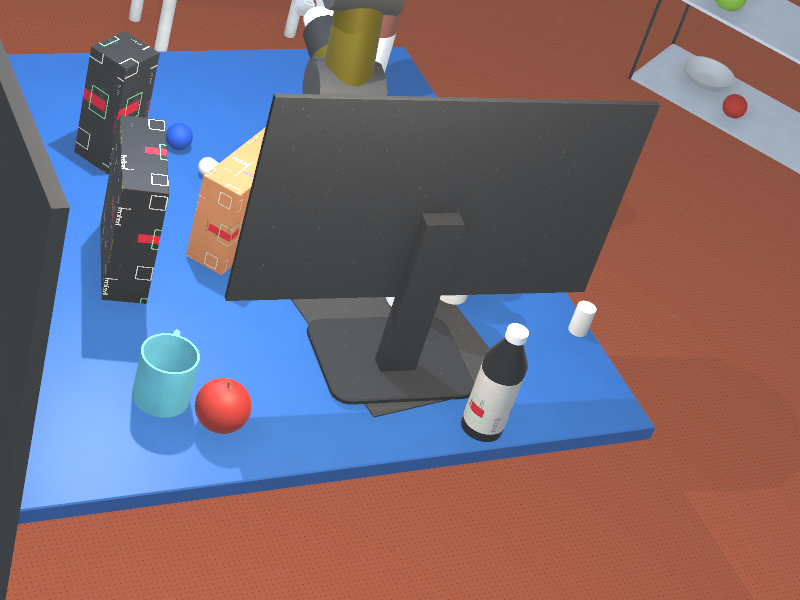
Depth to the box at (114, 94), please. A rough figure will do. Tell me briefly. Maybe 2.7 m.
Distance between the ball at (179, 136) and the box at (114, 94) please
A rough figure will do. Tell me briefly. About 0.2 m, straight-line.
Please tell me the depth of point (775, 188) as seen from the camera. A rough figure will do. Tell me briefly. About 4.4 m from the camera.
Let me know the depth of point (146, 398). A rough figure will do. Tell me briefly. Estimated at 2.4 m.
